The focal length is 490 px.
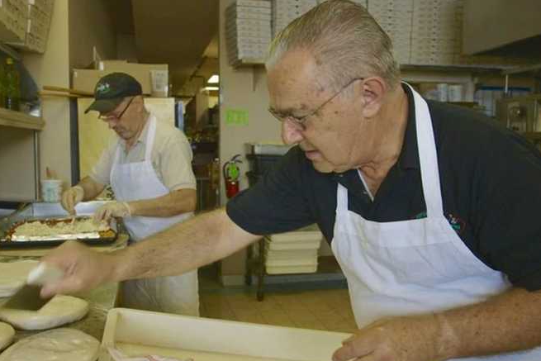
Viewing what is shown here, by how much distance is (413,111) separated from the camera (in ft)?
3.73

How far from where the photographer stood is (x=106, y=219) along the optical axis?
2.33 m

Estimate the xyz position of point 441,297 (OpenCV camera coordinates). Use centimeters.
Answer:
(40, 28, 116)

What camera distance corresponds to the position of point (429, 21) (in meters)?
4.44

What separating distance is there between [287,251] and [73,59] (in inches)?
90.5

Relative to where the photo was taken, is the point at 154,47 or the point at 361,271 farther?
the point at 154,47

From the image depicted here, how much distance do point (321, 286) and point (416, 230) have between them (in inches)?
148

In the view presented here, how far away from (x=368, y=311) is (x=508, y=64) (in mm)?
4295

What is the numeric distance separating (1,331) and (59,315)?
0.14 metres

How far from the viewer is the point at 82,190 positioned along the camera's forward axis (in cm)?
276

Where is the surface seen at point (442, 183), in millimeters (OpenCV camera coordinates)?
(371, 7, 1068)

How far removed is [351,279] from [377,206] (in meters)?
0.27

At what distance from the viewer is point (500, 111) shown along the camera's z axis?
4211mm

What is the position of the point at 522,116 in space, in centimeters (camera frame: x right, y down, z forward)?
(199, -51, 391)

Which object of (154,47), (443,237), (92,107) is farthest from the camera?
(154,47)

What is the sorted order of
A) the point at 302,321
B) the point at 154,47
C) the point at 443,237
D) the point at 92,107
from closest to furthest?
the point at 443,237 → the point at 92,107 → the point at 302,321 → the point at 154,47

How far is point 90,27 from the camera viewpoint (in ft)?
15.1

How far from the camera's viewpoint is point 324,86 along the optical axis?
40.7 inches

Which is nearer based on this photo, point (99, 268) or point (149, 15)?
point (99, 268)

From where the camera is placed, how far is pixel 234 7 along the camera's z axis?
13.8ft

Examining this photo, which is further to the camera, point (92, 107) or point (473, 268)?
point (92, 107)

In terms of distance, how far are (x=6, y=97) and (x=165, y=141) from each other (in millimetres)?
1253

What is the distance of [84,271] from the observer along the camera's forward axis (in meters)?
1.19
